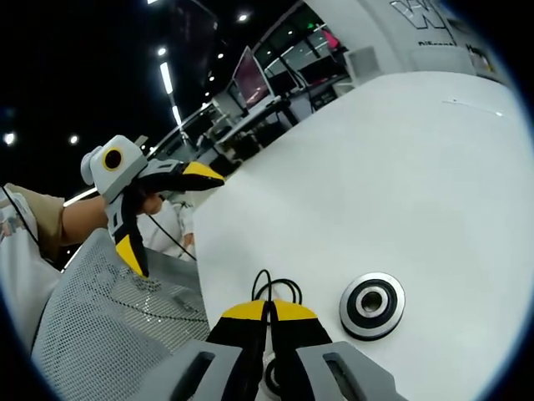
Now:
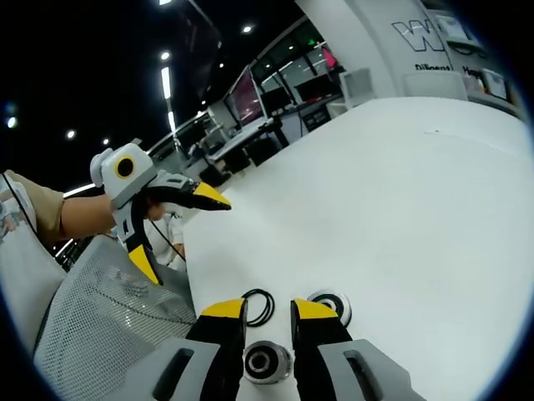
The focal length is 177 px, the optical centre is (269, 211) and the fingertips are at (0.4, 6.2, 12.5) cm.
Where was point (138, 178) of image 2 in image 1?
[128, 169]
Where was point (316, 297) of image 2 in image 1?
[359, 285]
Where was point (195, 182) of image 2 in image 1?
[186, 162]
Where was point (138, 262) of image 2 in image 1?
[124, 254]
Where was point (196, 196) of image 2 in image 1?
[186, 176]
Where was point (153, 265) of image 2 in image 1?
[144, 256]
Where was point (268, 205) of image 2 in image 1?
[281, 182]
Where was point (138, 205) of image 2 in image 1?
[131, 198]
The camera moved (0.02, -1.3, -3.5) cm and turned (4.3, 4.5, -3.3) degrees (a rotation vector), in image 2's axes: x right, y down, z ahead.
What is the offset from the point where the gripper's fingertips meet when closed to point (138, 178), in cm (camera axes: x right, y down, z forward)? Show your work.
Match in image 1: (128, 169)
Lens distortion: too large to triangulate
Depth ≈ 18.1 cm
Right of the camera ≈ -17.0 cm
Down from the camera ≈ -4.3 cm
Offset = (right, down, depth) - fingertips = (-17.0, -4.3, 18.1) - (0.4, 6.2, 12.5) = (-17.4, -10.5, 5.6) cm
Would the fingertips close on that exact spot? no
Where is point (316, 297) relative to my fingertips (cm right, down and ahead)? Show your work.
Match in image 1: (359, 285)
Lens distortion: too large to triangulate
Depth ≈ 13.3 cm
Right of the camera ≈ 4.0 cm
Down from the camera ≈ 7.3 cm
Offset = (right, down, depth) - fingertips = (4.0, 7.3, 13.3) - (0.4, 6.2, 12.5) = (3.6, 1.1, 0.8) cm
Would the fingertips close on that exact spot? maybe
